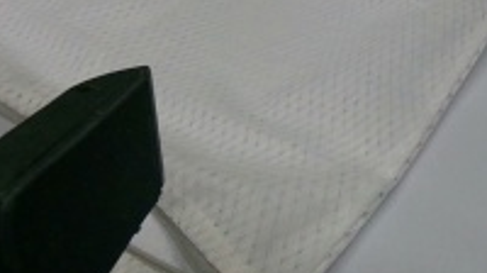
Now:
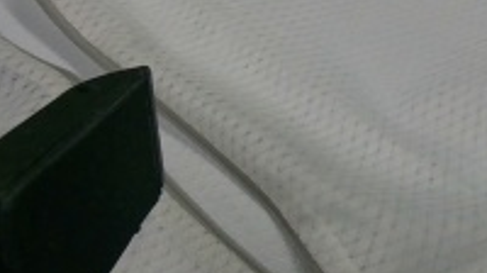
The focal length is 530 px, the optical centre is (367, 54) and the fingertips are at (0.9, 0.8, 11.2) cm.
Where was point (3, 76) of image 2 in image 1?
out of view
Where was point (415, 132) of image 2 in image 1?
[278, 122]
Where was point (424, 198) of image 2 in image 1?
[284, 171]
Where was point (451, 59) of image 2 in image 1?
[311, 60]
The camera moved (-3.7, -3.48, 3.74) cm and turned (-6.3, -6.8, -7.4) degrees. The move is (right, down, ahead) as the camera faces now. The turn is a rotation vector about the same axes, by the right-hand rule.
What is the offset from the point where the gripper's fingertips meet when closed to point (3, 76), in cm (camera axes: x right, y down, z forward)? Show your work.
In image 1: out of view, so can't triangulate
Estimated depth ≈ 23.2 cm
Right of the camera ≈ -16.1 cm
Down from the camera ≈ 1.0 cm
Offset = (right, down, depth) − fingertips = (-16.1, 1.0, 23.2) − (0.9, 0.8, 11.2) = (-17.0, 0.2, 12.0) cm
Between the fingers? no
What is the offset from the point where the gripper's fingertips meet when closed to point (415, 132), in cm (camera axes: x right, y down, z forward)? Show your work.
In image 1: (278, 122)
Lens distortion: small
Corrected for the turn = (278, 122) rotated by (6.3, 6.8, 7.4) degrees = (338, 55)
Disparity in x = 338 − 415 = -77 px
Pixels from centre = 338 − 367 = -29 px
Depth = (focal length × move right − pixels from centre × move ahead) / disparity = (530 × (-3.7) − (-29) × 3.74) / (-77) = (-1961 − (-108.46)) / (-77) = -1852.54 / (-77) = 24.1 cm
Right of the camera = (x − centre x) × depth / focal length = (415 − 367) × 24.1 / 530 = 2.2 cm
Down from the camera = (y − centre y) × depth / focal length = (132 − 54) × 24.1 / 530 = 3.5 cm
Offset = (right, down, depth) − fingertips = (2.2, 3.5, 24.1) − (0.9, 0.8, 11.2) = (1.3, 2.7, 12.9) cm
Between the fingers? no
